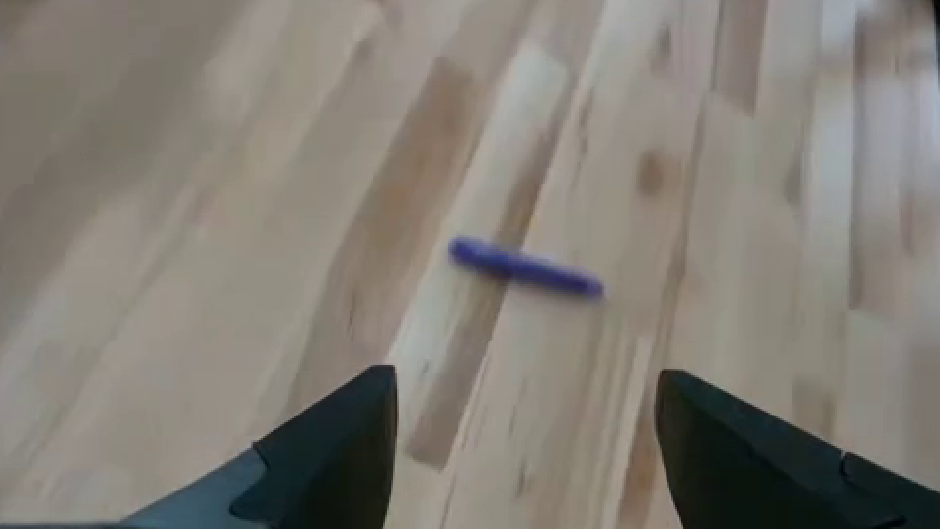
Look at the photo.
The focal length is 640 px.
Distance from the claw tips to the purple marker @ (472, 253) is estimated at 9.0 inches.
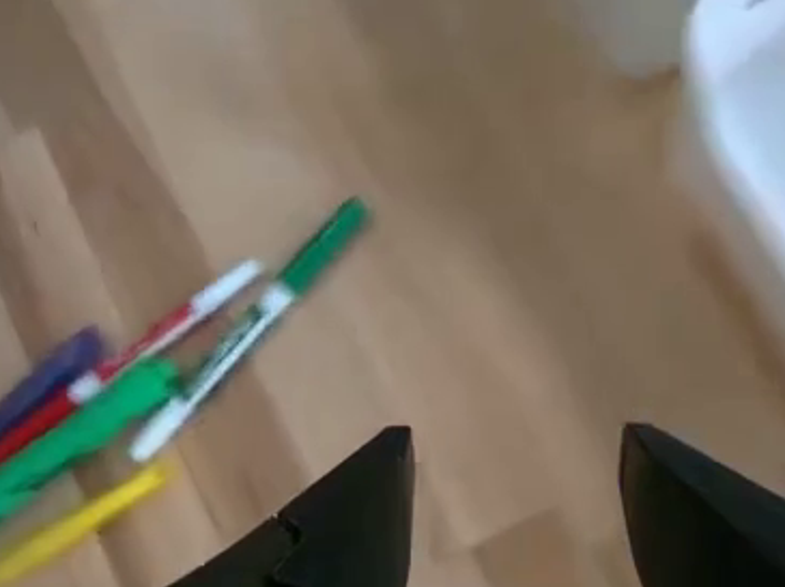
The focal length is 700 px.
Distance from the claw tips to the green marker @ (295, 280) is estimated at 7.8 inches.
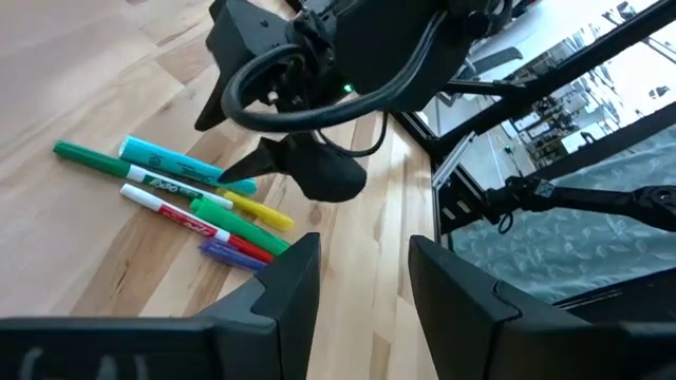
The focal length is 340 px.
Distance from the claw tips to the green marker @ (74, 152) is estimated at 9.6 inches.
